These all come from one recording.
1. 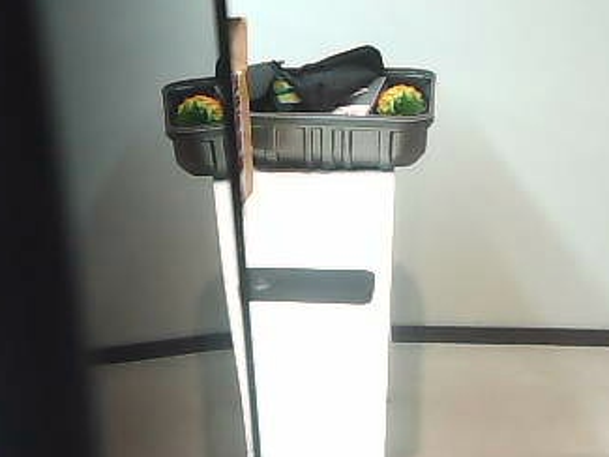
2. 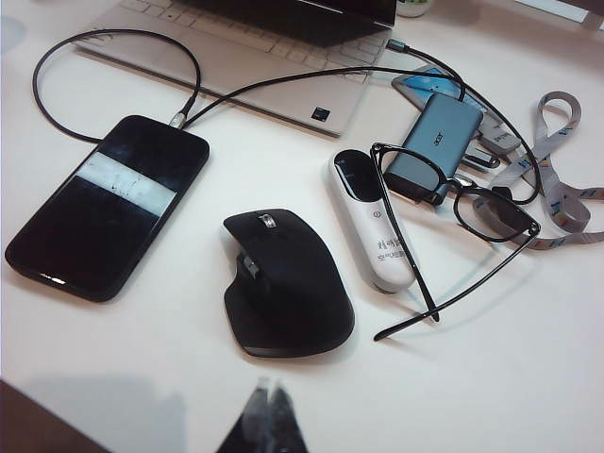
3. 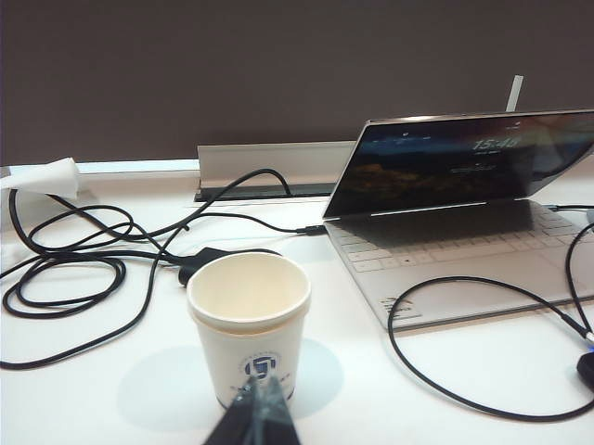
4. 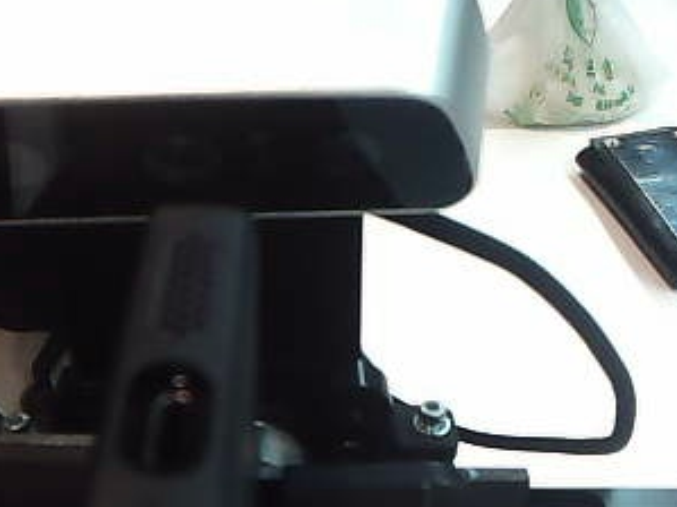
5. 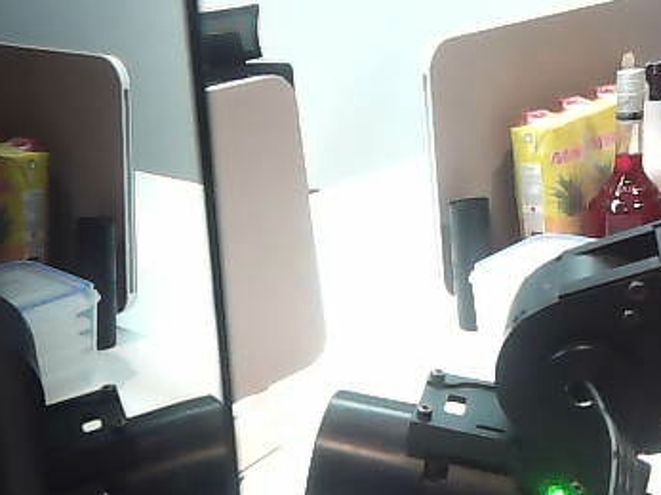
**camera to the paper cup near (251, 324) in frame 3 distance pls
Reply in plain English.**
0.7 ft or so.

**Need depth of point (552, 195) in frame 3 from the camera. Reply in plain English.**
I'd estimate 2.0 ft.

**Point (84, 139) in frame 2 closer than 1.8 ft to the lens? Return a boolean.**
true

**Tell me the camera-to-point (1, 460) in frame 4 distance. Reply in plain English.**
0.4 ft from the camera.

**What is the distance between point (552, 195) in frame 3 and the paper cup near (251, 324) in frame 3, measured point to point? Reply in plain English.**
Approximately 1.8 ft.

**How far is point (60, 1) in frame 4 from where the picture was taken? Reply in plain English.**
Depth: 0.4 ft.

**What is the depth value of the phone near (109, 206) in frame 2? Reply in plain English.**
Depth: 1.1 ft.

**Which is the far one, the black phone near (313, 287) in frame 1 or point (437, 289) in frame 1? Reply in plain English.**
Point (437, 289) in frame 1 is more distant.

